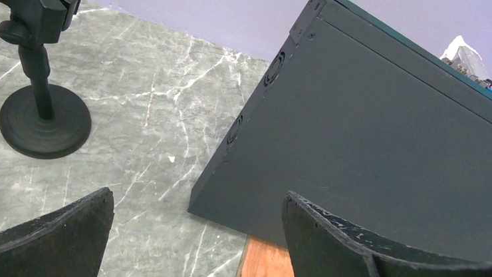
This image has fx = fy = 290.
**What lateral correction lines the TCP up with the empty black stand at column 44, row 119? [cm]**
21.2cm left.

**From the tips of the fingers, how far forward along the approach axis is the empty black stand at column 44, row 119? [cm]**
19.7cm.

